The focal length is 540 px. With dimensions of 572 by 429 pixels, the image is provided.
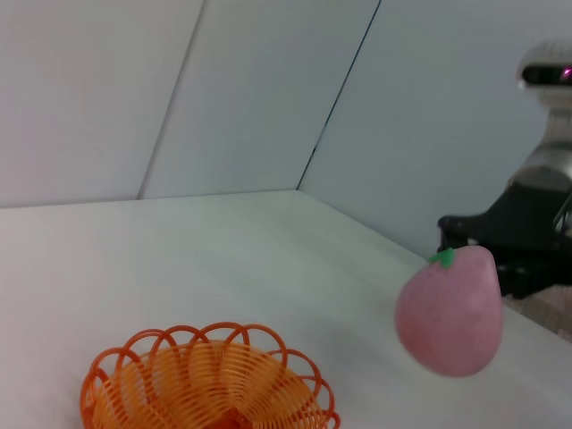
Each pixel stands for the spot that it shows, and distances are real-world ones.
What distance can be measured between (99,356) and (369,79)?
0.677 metres

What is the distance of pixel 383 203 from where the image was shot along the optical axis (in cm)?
89.5

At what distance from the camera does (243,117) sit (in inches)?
28.03

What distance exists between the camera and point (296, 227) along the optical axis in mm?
770

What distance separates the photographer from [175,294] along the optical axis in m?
0.477

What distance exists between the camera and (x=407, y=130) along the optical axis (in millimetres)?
856

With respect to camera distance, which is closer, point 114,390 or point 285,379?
point 114,390

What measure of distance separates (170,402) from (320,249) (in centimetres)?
41.0

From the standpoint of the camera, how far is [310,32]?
0.729 m

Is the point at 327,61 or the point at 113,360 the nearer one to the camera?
the point at 113,360

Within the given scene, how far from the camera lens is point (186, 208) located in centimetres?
67.1

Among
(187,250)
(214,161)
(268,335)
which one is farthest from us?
(214,161)

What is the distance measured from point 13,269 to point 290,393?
229mm

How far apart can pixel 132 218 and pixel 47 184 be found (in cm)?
9.4

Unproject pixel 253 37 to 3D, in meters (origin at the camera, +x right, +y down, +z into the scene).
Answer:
(-0.031, -0.211, 0.642)

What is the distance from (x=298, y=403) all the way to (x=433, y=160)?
1.864 ft

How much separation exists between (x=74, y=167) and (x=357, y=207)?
0.505m

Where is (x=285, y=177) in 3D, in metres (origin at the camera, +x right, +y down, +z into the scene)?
(0.009, -0.065, 0.897)

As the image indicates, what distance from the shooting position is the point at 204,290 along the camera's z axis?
0.503m

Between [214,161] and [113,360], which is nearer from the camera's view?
[113,360]

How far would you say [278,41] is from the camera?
26.94 inches

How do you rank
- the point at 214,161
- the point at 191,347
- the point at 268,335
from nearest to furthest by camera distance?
the point at 191,347, the point at 268,335, the point at 214,161

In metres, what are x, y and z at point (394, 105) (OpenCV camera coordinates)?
(0.180, -0.176, 0.858)
